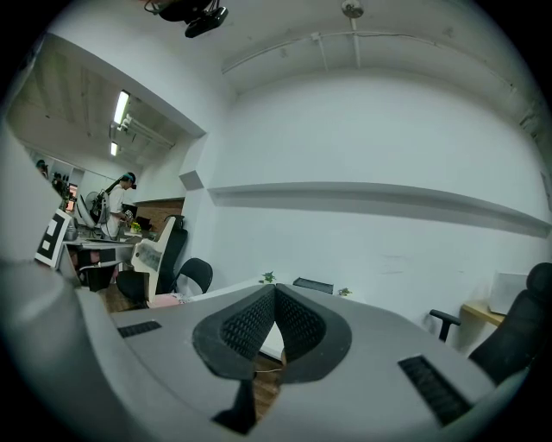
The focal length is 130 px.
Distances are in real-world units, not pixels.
* **distance the spot at pixel x=203, y=224 to the spot at pixel x=197, y=129:** 1128 millimeters.
* **estimated 3D distance, the spot at pixel x=358, y=271 to the spot at pixel x=363, y=184:** 556 millimeters.
* **foreground pick, the spot at pixel x=316, y=167 vs the spot at pixel x=281, y=321:** The spot at pixel x=281, y=321.
